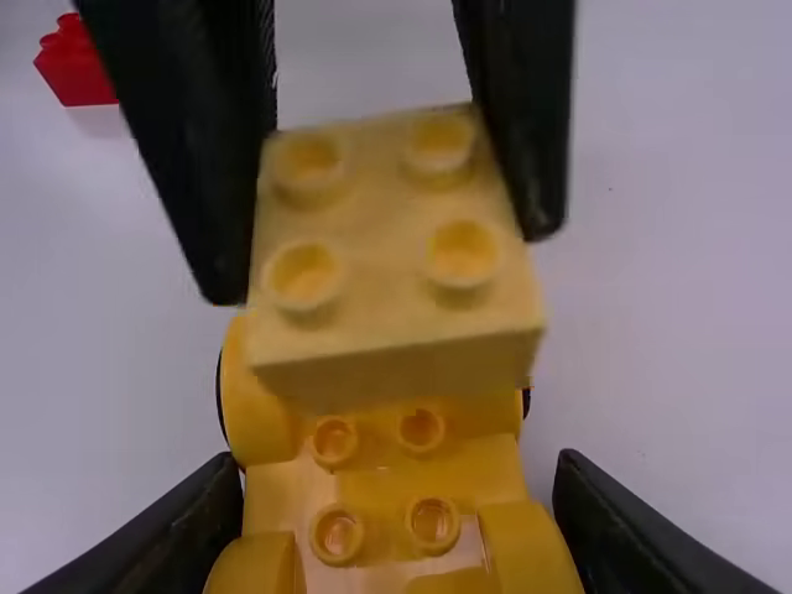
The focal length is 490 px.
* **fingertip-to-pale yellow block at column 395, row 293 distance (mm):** 54
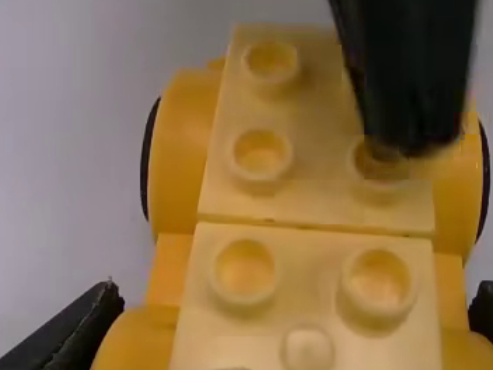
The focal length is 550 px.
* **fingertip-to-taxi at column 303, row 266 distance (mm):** 32
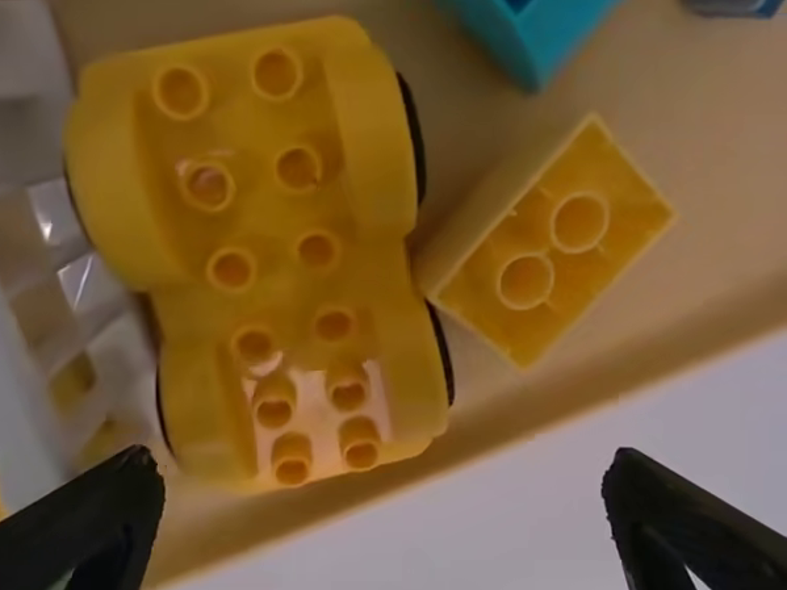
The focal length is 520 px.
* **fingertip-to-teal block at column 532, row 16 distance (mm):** 89
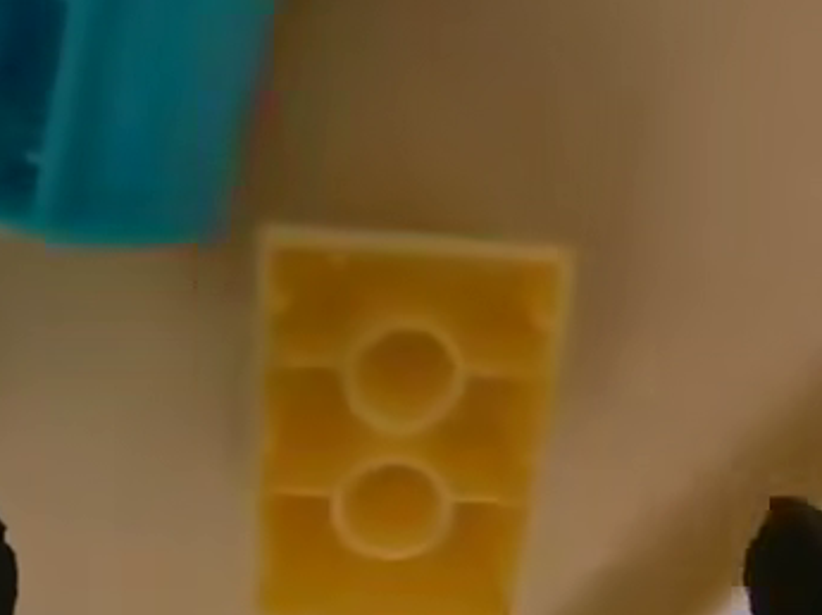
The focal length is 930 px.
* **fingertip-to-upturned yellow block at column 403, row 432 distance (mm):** 13
